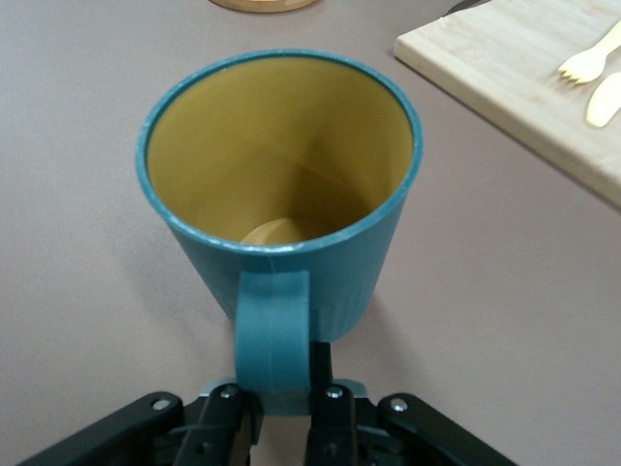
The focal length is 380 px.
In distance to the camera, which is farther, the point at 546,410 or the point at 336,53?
the point at 336,53

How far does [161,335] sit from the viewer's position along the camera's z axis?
0.19 meters

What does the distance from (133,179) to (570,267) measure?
0.889 ft

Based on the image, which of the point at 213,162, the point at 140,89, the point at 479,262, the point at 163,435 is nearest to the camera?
the point at 163,435

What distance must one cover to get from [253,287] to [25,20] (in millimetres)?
402

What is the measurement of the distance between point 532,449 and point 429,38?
11.89 inches

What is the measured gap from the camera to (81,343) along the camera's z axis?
0.18 metres

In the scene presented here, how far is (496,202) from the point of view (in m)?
0.24

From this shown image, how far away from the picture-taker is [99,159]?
9.80 inches

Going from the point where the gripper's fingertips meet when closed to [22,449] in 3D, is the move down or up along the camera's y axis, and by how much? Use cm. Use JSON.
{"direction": "down", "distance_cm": 2.7}

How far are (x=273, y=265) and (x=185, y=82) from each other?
0.07m

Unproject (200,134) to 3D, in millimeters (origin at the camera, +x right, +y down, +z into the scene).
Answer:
(-40, -37, 133)

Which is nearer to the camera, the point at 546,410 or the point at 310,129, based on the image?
the point at 310,129

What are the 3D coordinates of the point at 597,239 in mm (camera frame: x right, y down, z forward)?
(173, 1, 227)

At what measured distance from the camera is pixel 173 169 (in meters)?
0.12

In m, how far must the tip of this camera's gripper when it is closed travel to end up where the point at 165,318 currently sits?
0.07

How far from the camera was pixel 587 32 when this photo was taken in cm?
32.9

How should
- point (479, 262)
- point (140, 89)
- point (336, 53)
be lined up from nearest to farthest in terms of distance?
point (479, 262) → point (140, 89) → point (336, 53)

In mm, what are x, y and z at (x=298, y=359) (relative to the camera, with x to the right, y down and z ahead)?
(-4, 30, 91)

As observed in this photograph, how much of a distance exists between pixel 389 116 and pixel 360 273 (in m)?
0.05

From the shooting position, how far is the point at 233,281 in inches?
4.11

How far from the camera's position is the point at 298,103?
139 mm

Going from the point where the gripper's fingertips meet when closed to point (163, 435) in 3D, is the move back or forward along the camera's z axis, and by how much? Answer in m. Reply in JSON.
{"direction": "back", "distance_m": 0.059}

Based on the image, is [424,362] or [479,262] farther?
[479,262]

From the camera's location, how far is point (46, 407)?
167 millimetres

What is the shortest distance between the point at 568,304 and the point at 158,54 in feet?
1.15

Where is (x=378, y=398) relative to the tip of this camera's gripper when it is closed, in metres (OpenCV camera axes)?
(0.041, 0.012, 0.009)
